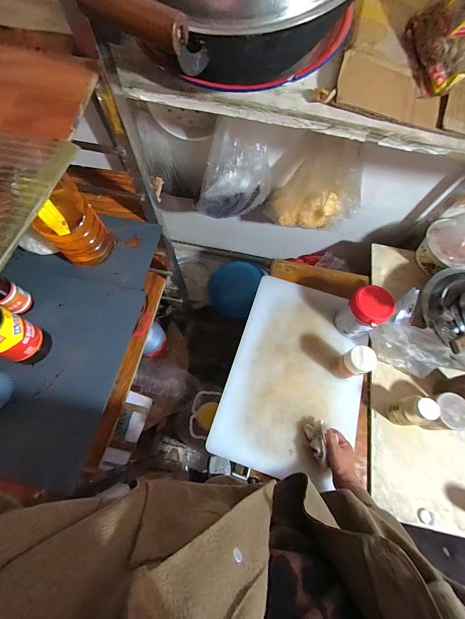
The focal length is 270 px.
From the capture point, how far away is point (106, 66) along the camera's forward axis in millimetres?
391

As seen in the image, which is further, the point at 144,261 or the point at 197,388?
the point at 197,388

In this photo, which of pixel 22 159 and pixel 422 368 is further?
pixel 422 368

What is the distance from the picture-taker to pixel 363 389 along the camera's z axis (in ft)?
2.439

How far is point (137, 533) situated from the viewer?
0.210 metres

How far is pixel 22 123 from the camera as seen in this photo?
1.141 ft

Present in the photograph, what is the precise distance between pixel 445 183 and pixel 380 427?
0.696 metres

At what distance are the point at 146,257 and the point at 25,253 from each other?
27.2 cm

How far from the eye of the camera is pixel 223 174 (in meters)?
0.694

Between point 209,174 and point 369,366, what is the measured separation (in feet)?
2.060

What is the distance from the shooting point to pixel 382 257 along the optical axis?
2.981ft

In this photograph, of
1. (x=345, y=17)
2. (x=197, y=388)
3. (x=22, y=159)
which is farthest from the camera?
(x=197, y=388)

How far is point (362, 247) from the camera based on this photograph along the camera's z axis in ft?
3.525

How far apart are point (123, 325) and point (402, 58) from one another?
68.0 cm

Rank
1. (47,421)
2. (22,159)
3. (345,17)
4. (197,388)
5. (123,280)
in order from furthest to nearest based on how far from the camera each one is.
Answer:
(197,388) → (123,280) → (47,421) → (345,17) → (22,159)

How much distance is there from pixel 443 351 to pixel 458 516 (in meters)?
0.364

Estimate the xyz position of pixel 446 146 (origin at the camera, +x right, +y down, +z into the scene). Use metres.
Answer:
(0.337, -0.257, 0.430)

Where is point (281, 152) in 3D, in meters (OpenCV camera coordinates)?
(0.133, -0.429, 0.743)

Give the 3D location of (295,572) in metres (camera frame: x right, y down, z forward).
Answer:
(0.054, 0.226, 0.234)

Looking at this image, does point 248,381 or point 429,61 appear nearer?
point 429,61

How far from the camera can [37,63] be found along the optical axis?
370mm

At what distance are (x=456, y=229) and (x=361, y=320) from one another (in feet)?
1.451

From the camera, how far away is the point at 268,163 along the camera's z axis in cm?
77.4
